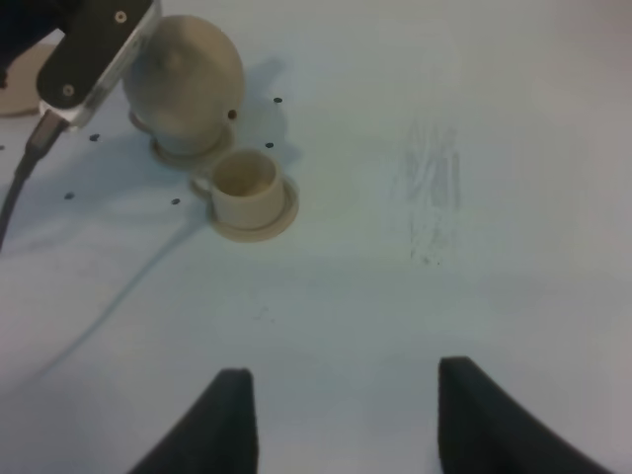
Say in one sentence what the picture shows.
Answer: The picture shows a robot gripper's view of beige crockery on a pale table, with a black device reaching in from the upper left.
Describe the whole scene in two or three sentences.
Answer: A pale tabletop holds a beige cup on a saucer, with a larger rounded beige piece just behind it. A black device with holes reaches in from the upper left, and small dark specks lie around the dishes. Two dark gripper fingers show at the bottom edge, and most of the right side of the table is empty.
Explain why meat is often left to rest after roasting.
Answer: Resting helps the meat hold on to its juices when it is cut.
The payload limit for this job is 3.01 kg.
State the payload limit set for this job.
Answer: 3.01 kg
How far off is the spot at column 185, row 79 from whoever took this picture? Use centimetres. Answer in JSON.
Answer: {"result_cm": 45.2}
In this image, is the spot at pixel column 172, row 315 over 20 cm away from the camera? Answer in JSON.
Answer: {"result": true}
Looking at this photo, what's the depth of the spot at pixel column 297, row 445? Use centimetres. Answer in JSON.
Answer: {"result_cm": 37.1}
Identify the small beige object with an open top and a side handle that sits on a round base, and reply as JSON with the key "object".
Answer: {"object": "cup"}
